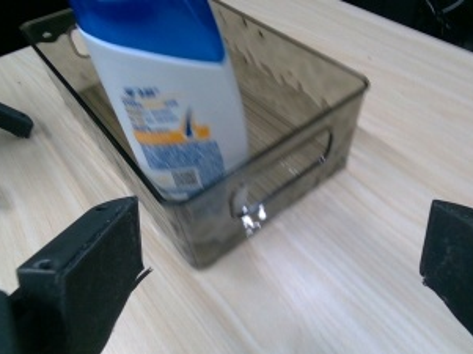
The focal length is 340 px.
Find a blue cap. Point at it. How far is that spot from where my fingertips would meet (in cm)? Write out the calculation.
Where the fingertips would meet: pixel (274, 214), depth: about 11.2 cm
Blue cap: pixel (161, 27), depth: about 12.8 cm
Ahead = object depth - fingertip depth = 12.8 - 11.2 = 1.6 cm
Right of the fingertips: about -4.1 cm
Down from the fingertips: about -7.0 cm
Total distance = sqrt(ahead^2 + right^2 + down^2) = sqrt(1.6^2 + (-4.1)^2 + (-7.0)^2) = 8.3 cm
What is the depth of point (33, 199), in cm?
27.6
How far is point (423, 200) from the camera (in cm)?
25.3
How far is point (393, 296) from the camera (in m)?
0.211
